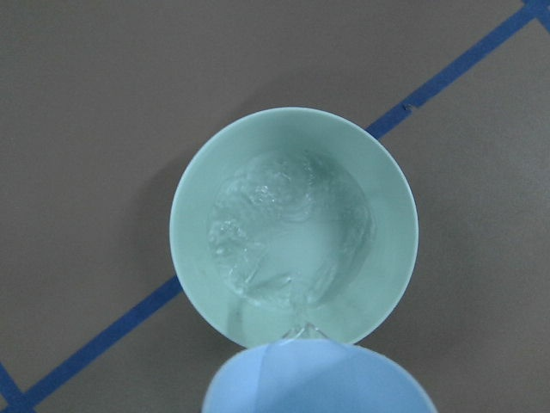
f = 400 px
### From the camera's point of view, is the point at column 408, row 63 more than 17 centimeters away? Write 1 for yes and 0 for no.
1

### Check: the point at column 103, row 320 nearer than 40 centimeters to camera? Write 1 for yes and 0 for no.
1

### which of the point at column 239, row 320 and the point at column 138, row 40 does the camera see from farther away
the point at column 138, row 40

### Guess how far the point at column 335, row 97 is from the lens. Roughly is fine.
24 centimeters

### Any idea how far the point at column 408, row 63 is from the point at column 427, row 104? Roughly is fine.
3 centimeters

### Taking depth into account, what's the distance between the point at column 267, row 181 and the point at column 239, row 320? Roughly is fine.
8 centimeters

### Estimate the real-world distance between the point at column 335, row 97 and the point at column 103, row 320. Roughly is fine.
19 centimeters

